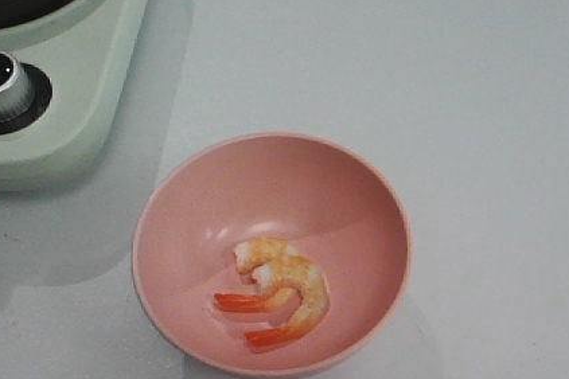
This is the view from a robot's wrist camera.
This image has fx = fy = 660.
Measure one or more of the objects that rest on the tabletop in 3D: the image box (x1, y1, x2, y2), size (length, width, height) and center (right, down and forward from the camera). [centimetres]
1. pink bowl: [133, 133, 410, 379], [12.9, 12.6, 5.7], [-0.4, 4.0, 34.9] cm

